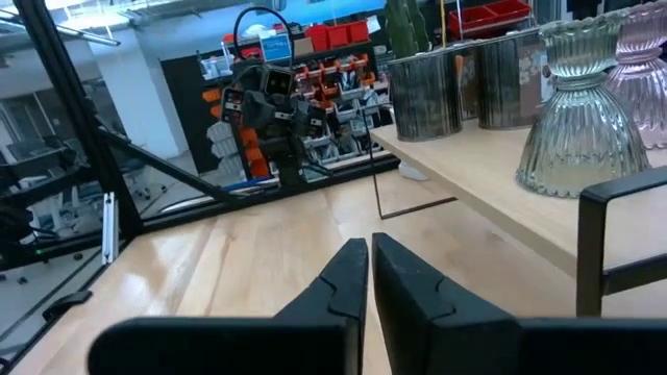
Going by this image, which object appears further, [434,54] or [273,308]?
[273,308]

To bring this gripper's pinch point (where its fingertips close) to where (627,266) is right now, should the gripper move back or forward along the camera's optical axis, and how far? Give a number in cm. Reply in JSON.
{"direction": "forward", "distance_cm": 2.2}

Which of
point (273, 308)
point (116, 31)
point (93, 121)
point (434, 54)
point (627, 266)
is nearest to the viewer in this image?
point (627, 266)

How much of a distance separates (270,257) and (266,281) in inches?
2.51

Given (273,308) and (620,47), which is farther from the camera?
(273,308)

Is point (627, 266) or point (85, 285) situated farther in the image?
point (85, 285)

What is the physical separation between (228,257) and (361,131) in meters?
2.20

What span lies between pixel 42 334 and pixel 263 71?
1.658 ft

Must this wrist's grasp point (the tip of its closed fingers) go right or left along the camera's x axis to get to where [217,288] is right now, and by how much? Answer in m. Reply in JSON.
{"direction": "left", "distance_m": 0.174}

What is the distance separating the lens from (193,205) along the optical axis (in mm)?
802

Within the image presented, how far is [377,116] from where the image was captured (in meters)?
2.64

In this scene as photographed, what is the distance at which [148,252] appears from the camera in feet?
2.09

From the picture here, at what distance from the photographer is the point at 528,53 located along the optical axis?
315 mm

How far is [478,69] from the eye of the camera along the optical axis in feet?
1.16

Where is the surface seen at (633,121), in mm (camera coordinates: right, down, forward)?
(165, -38, 185)

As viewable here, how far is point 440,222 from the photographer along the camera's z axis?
19.76 inches

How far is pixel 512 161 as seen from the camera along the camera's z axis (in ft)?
0.84

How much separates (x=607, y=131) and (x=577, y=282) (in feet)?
0.31

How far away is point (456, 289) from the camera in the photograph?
6.8cm

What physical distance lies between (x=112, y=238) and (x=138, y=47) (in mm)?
4301

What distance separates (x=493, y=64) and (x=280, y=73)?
36.8 centimetres

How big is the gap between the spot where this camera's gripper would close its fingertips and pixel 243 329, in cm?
7.7

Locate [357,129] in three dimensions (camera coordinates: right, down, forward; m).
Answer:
(0.177, -0.473, 2.631)

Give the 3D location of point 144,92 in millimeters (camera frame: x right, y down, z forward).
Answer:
(-2384, -1227, 4180)

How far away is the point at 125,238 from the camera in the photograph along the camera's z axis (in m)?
0.73

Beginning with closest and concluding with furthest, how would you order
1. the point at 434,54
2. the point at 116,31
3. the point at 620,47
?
the point at 620,47 < the point at 434,54 < the point at 116,31

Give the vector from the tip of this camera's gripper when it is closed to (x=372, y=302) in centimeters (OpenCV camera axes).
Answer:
(3.0, 10.3, 25.5)
